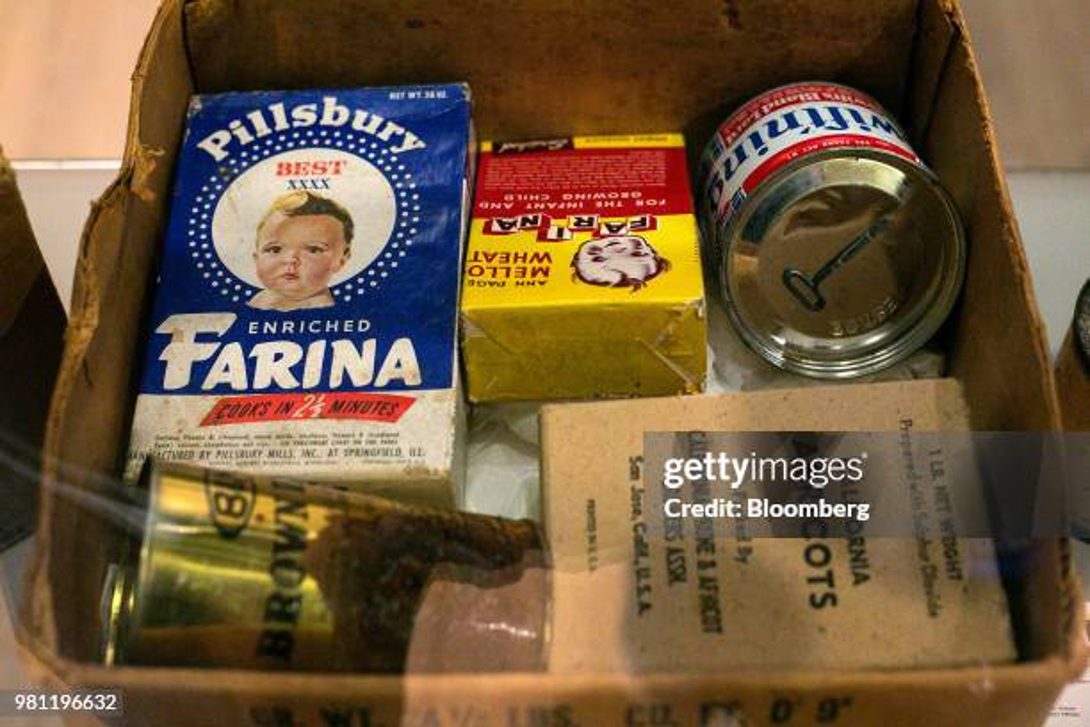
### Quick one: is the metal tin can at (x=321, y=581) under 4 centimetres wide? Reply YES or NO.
NO

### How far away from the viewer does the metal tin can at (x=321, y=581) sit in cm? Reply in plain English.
The z-distance from the camera to the metal tin can at (x=321, y=581) is 60.3 centimetres.

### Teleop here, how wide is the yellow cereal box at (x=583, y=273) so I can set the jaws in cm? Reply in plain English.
The true width of the yellow cereal box at (x=583, y=273) is 9.9 centimetres.

